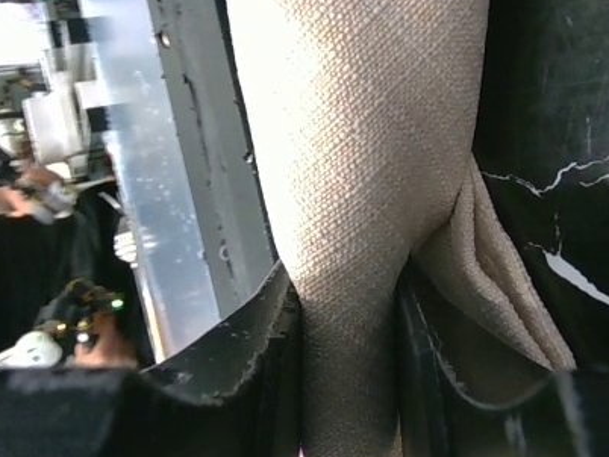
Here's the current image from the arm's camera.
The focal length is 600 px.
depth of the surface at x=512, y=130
106 mm
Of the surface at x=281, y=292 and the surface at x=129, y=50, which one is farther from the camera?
the surface at x=129, y=50
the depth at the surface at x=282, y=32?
103 mm
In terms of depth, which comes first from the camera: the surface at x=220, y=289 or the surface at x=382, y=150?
the surface at x=382, y=150
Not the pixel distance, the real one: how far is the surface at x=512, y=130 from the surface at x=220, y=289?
261 mm
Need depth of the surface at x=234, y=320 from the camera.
99 mm
